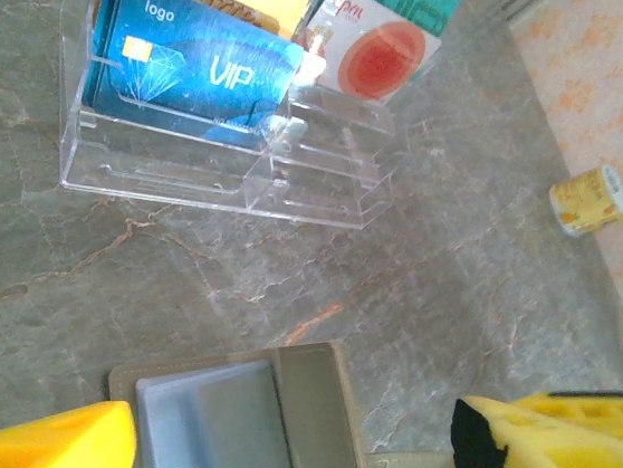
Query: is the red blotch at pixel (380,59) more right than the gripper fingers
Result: Yep.
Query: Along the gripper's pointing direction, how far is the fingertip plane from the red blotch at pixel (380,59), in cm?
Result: 21.4 cm.
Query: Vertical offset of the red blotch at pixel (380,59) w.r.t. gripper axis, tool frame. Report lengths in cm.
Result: Up by 6.6 cm.
